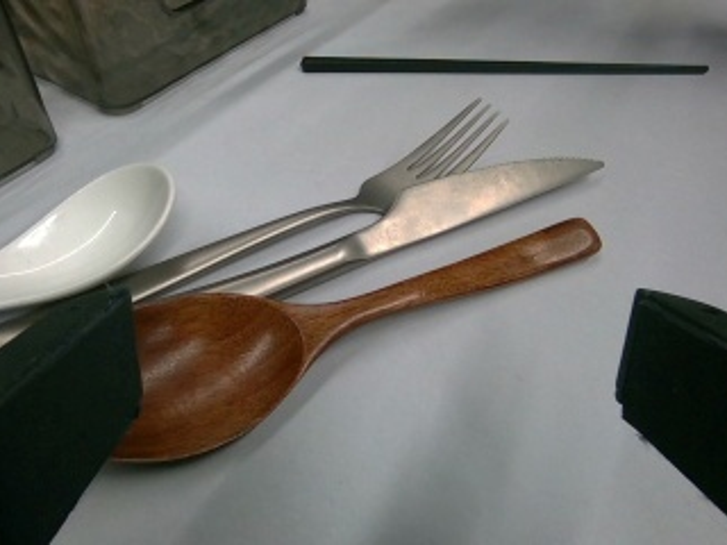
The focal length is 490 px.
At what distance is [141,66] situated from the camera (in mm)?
201

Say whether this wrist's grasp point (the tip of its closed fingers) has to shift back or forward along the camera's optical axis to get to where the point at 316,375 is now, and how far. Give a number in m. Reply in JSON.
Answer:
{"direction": "forward", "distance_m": 0.027}

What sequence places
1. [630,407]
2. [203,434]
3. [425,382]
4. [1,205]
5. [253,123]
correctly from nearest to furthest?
[630,407]
[203,434]
[425,382]
[1,205]
[253,123]

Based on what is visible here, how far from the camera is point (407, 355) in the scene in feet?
0.492

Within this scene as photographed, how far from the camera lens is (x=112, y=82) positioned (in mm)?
194

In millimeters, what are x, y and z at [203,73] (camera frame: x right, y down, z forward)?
(-77, -96, 232)

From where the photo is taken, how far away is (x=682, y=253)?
19.7cm

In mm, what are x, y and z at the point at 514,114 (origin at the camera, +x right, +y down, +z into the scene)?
(74, -77, 246)

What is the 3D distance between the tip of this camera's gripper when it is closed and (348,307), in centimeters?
3.2

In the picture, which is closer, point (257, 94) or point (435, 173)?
point (435, 173)

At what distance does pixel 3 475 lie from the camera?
0.053 m

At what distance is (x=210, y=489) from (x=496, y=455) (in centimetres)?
7.5

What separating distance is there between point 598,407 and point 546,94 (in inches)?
6.98

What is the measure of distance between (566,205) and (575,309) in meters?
0.054

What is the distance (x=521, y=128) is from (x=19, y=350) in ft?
0.745

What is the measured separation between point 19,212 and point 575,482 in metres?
0.194

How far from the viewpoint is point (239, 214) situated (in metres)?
0.177

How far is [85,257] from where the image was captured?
0.145 m

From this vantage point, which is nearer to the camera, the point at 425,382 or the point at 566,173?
the point at 425,382

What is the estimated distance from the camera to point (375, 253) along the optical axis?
0.554ft

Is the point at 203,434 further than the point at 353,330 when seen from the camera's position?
No

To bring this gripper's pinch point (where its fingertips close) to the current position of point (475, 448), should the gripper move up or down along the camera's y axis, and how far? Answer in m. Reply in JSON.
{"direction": "down", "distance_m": 0.040}

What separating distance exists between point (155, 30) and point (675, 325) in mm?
210

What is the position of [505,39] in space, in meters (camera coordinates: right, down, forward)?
(0.084, -0.139, 0.299)

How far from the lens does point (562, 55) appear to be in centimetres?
29.5

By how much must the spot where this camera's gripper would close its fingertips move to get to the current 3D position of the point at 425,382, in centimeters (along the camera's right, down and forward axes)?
(1.5, 2.5, 3.1)

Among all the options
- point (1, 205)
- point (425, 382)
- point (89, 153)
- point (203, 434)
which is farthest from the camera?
point (89, 153)
